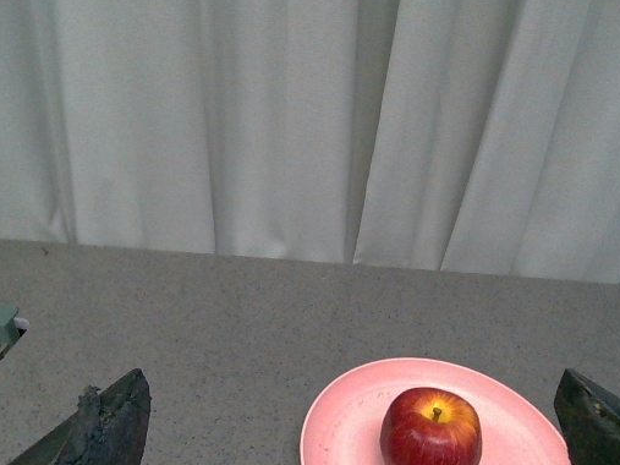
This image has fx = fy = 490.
are my fingertips right of the apple? (Y/N) Answer: N
Which vertical direction in the image leads the gripper away from the apple? Answer: up
